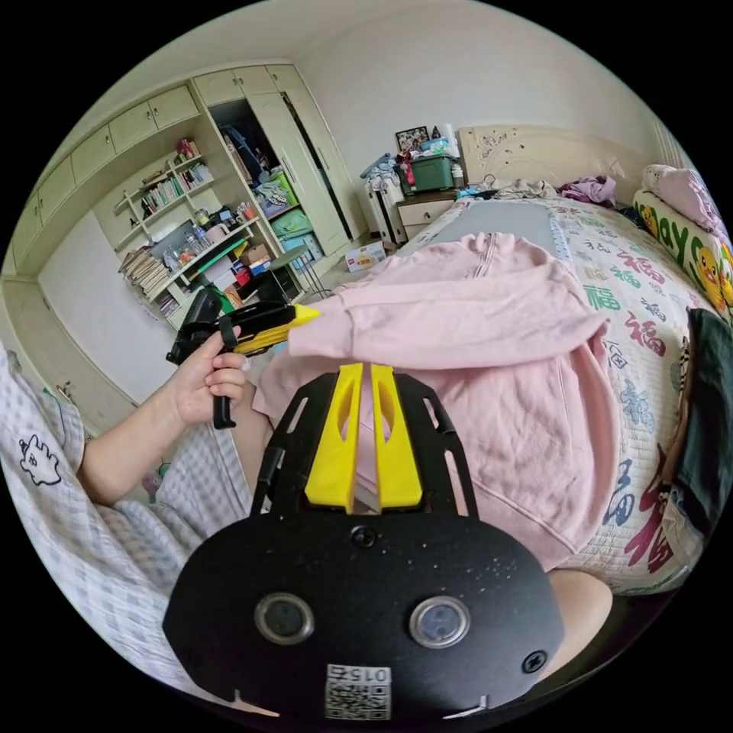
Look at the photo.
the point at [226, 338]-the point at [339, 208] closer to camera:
the point at [226, 338]
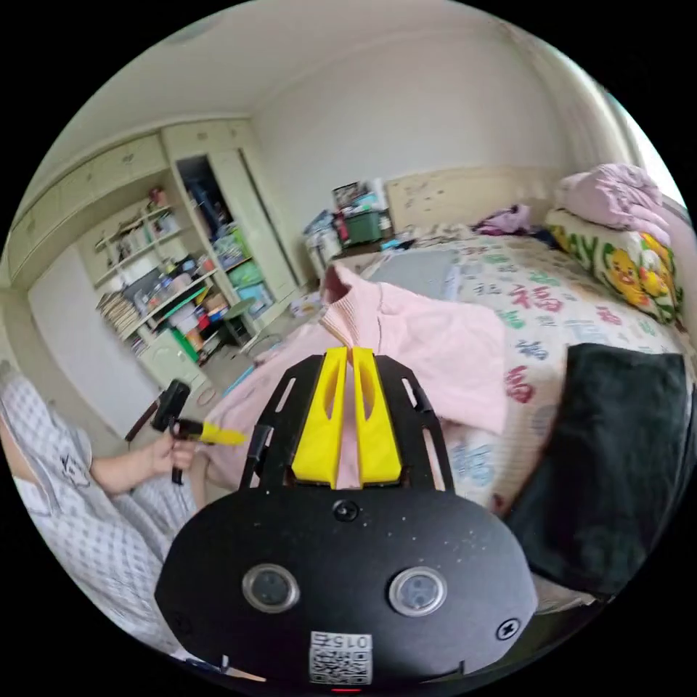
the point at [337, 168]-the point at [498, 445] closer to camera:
the point at [498, 445]
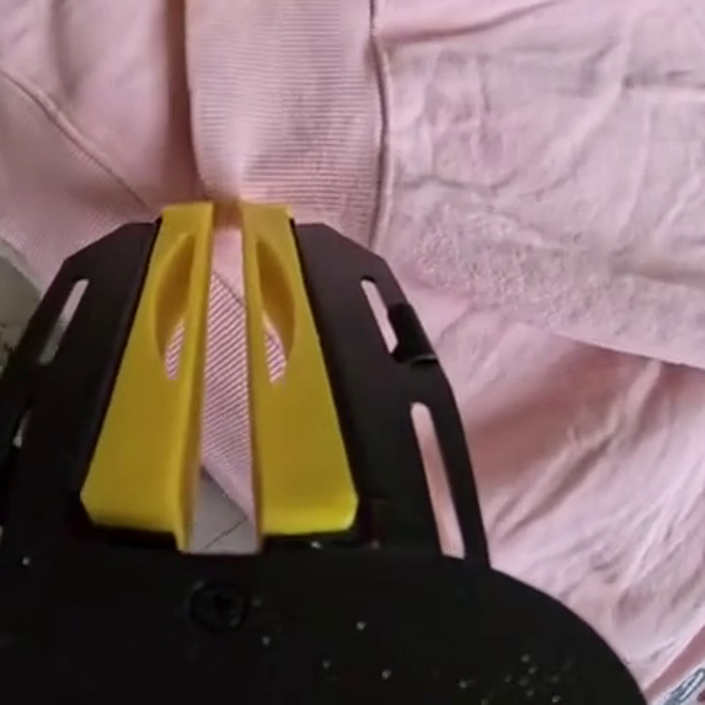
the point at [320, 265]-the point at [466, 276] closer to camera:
the point at [320, 265]
